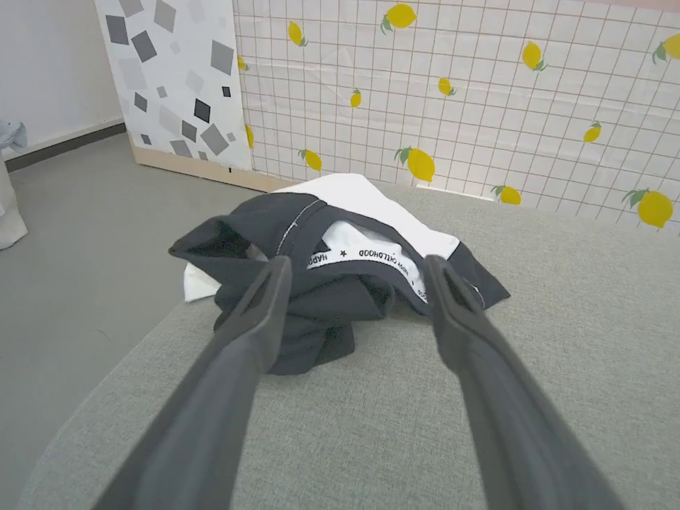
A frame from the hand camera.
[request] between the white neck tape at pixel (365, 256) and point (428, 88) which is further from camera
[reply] Point (428, 88).
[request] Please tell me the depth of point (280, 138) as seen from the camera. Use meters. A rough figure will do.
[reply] 1.10 meters.
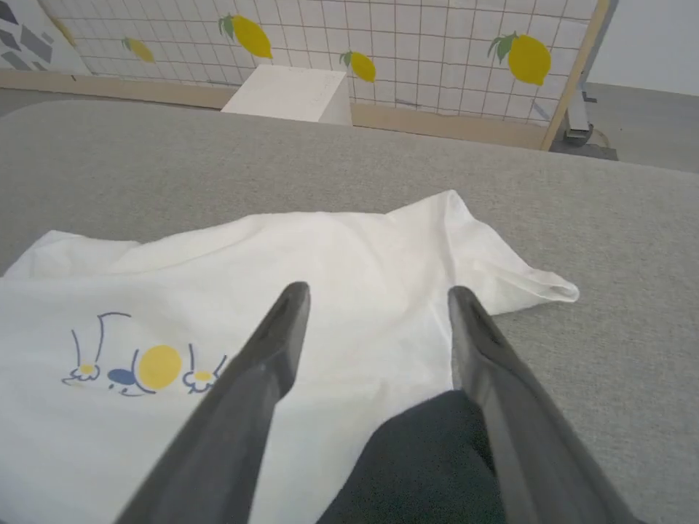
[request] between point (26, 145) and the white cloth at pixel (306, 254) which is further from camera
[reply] Point (26, 145).
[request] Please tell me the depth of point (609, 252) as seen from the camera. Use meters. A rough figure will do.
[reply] 0.23 meters.
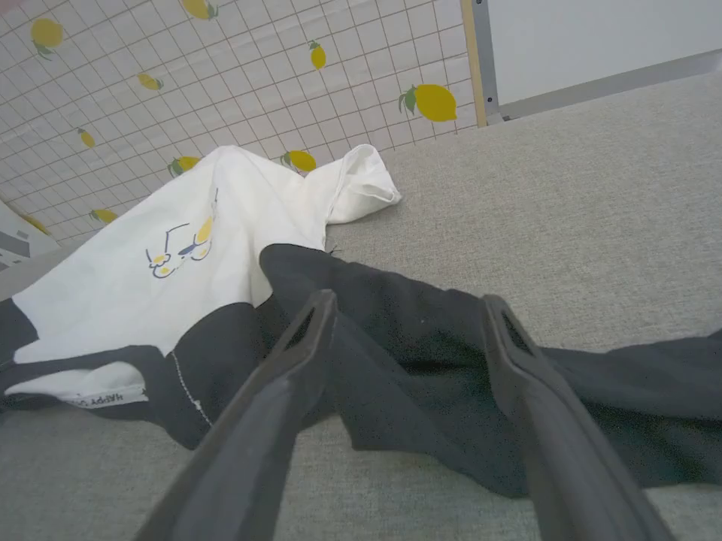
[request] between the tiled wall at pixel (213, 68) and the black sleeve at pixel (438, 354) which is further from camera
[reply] The tiled wall.
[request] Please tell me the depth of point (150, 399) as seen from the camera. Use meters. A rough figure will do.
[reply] 0.18 meters.
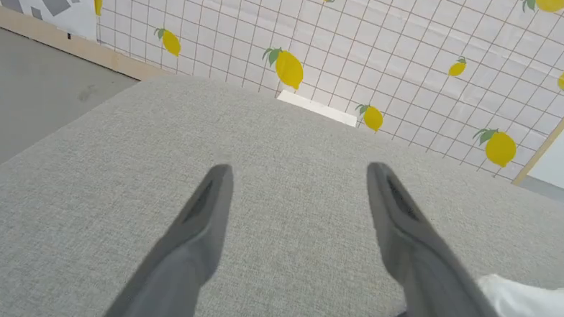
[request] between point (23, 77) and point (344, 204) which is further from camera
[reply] Point (23, 77).
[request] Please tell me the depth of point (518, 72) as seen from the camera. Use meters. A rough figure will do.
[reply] 0.80 meters.
